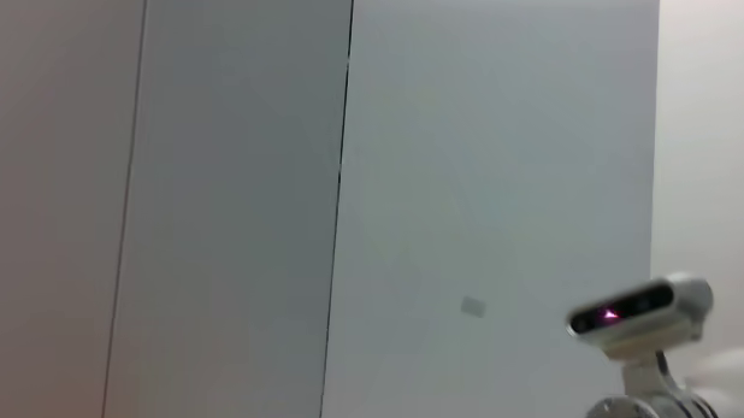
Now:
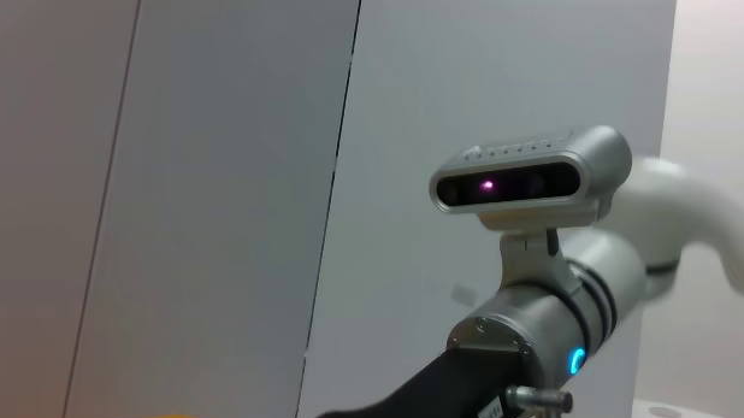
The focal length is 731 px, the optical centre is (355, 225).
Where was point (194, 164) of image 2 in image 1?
[204, 203]
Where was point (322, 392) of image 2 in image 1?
[343, 408]
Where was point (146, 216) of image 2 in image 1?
[162, 259]
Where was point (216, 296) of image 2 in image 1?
[234, 328]
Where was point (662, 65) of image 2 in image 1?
[654, 67]
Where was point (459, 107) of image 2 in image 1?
[457, 121]
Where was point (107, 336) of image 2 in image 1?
[133, 379]
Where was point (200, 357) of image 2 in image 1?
[223, 388]
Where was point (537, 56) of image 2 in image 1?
[530, 66]
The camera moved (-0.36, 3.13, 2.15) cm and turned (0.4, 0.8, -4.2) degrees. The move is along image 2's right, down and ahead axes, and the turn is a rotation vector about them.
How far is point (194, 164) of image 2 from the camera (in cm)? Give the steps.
Match in image 1: (204, 203)
Lens distortion: small
With the camera's turn undone = (204, 203) rotated by (-0.4, -0.8, 4.2) degrees = (195, 197)
Disparity in y = 197 - 164 = 33 px
Pixels from centre = 197 - 225 = -28 px
Depth = (focal length × move down - pixels from centre × move ahead) / disparity = (731 × 3.13 - (-28) × 2.15) / 33 = (2288.03 - (-60.2)) / 33 = 2348.23 / 33 = 71.2 cm
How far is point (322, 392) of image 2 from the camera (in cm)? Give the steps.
Match in image 1: (343, 408)
Lens distortion: small
With the camera's turn undone = (343, 408) rotated by (-0.4, -0.8, 4.2) degrees = (319, 412)
Disparity in y = 412 - 392 = 20 px
Pixels from centre = 412 - 225 = 187 px
Depth = (focal length × move down - pixels from centre × move ahead) / disparity = (731 × 3.13 - 187 × 2.15) / 20 = (2288.03 - 402.05) / 20 = 1885.98 / 20 = 94.3 cm
